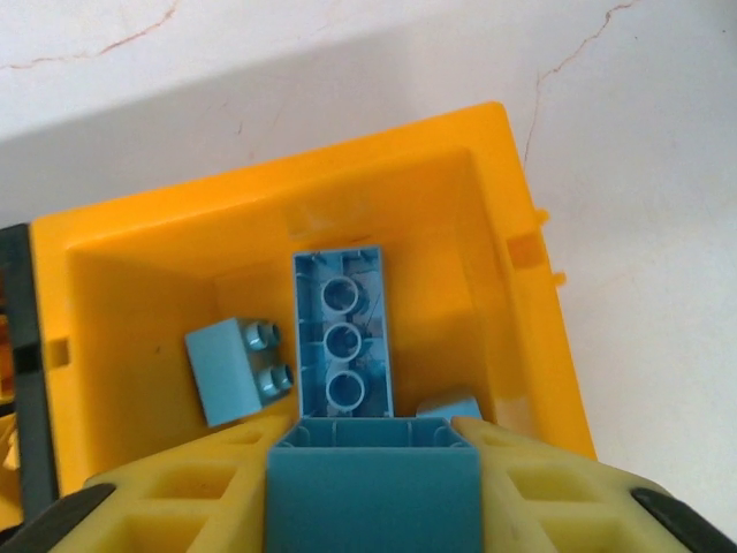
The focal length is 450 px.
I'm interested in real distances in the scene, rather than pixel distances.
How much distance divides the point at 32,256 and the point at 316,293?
0.274 ft

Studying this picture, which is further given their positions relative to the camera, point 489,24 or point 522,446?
point 489,24

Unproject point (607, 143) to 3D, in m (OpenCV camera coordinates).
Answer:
(0.092, -0.051, 0.172)

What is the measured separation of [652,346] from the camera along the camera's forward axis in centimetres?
16.2

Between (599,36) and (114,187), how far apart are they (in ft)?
0.70

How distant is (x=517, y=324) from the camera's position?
98 millimetres

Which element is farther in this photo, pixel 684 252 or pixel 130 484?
pixel 684 252

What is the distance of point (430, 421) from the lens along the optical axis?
8.7 cm

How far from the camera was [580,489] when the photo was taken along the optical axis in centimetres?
6.8

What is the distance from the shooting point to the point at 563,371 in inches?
3.75

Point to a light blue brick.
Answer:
(374,497)

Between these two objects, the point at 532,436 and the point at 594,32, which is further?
the point at 594,32

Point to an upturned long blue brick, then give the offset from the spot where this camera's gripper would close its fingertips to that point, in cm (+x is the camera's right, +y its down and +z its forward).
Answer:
(341,334), offset (-1.0, -1.3, 6.6)

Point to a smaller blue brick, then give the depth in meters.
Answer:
(236,369), 0.148 meters

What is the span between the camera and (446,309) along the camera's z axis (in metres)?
0.17

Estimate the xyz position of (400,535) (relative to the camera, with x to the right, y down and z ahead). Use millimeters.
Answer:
(5, 38, 66)

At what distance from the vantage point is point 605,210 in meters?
0.17

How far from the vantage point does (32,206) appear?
0.677 ft

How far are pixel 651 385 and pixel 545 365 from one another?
0.306ft

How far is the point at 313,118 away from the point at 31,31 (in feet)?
0.50
